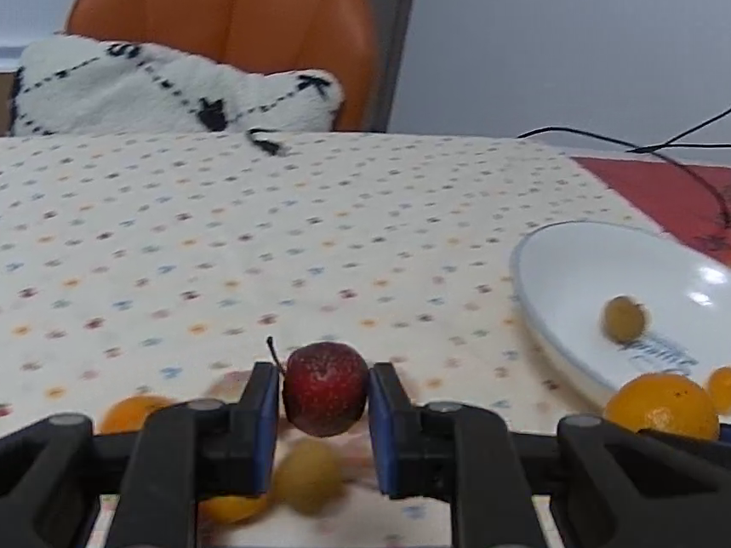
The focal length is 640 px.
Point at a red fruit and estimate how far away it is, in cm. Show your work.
Pixel: (327, 375)
Endpoints: (321, 436), (328, 342)
Apparent size = √((328 - 321)² + (436 - 342)²) = 94 px
Physical size ≈ 2.3 cm
Depth = focal length × physical size / apparent size = 640 × 2.3 / 94 = 15.7 cm
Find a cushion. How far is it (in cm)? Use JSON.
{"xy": [77, 83], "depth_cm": 81.9}
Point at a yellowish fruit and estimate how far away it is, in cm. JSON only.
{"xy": [667, 402], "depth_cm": 16.4}
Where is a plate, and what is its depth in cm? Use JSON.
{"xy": [710, 318], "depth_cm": 37.5}
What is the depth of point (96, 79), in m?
0.824
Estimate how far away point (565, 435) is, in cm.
9.4
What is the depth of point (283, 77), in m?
0.901
